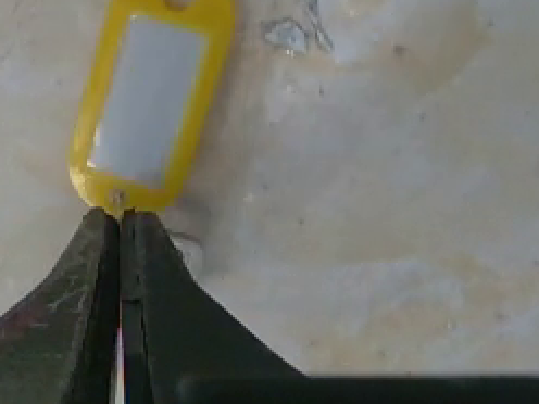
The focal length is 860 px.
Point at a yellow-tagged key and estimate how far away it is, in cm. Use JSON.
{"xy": [170, 20], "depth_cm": 14.8}
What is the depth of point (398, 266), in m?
0.169
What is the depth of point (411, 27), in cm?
15.1
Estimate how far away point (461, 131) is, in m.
0.158
